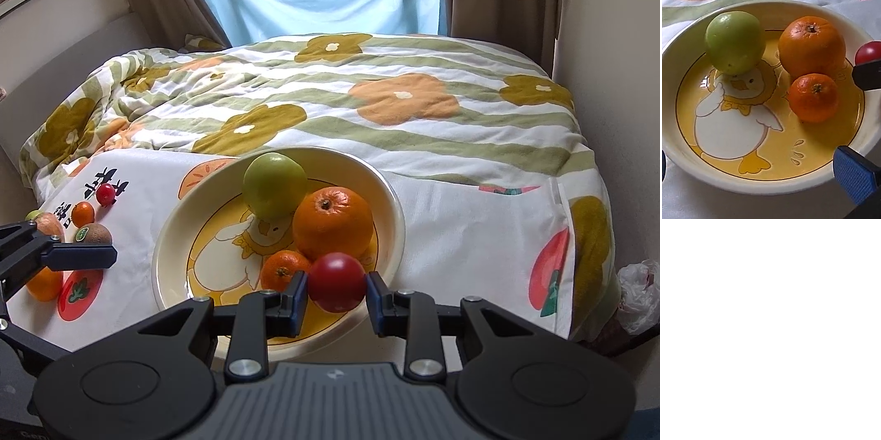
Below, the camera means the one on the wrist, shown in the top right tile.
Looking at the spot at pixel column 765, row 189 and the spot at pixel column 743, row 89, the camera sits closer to the spot at pixel column 765, row 189.
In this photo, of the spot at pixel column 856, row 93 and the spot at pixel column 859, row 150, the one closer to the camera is the spot at pixel column 859, row 150.
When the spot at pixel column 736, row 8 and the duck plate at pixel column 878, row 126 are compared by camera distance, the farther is the spot at pixel column 736, row 8.
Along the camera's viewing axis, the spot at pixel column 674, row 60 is 26.2 centimetres out.
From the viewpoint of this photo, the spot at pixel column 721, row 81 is 26.8 centimetres away.
